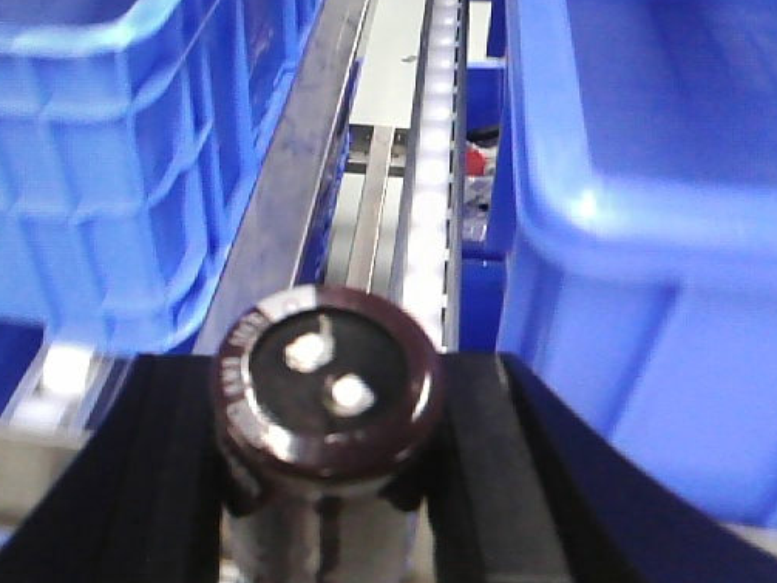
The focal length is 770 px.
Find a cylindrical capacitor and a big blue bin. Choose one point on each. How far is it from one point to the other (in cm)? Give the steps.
Cylindrical capacitor: at (326, 373), depth ≈ 9.5 cm
Big blue bin: at (661, 303), depth ≈ 21.8 cm
Difference across the image ≈ 9.6 cm
Depth difference = 21.8 − 9.5 = 12.3 cm
Total distance = √(difference across the image² + depth difference²) = √(9.6² + 12.3²) = 15.6 cm
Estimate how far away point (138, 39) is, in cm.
28.2
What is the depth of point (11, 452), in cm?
33.2
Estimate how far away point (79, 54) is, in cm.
27.6
